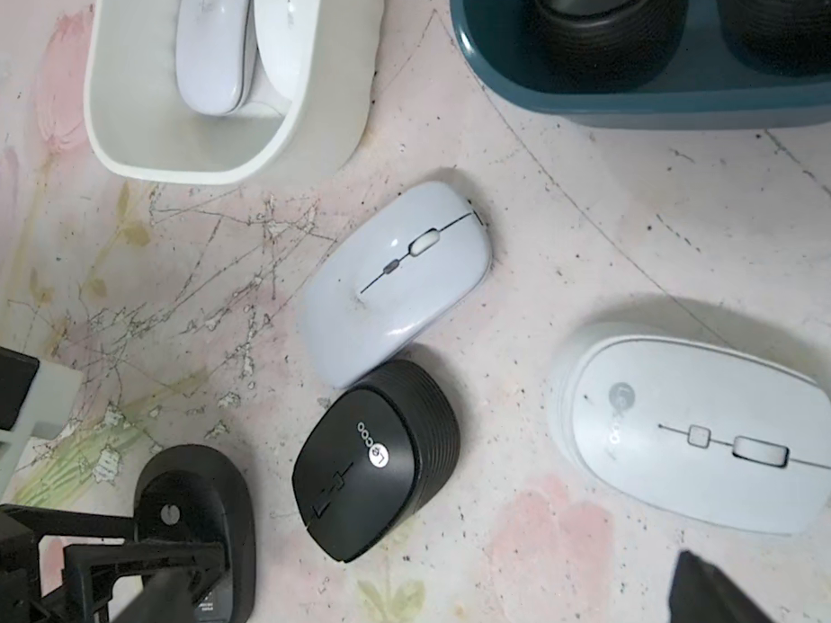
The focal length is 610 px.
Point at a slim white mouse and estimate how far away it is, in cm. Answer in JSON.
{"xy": [415, 255], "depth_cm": 27.2}
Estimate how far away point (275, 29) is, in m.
0.314
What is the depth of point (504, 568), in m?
0.263
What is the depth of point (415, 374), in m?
0.274
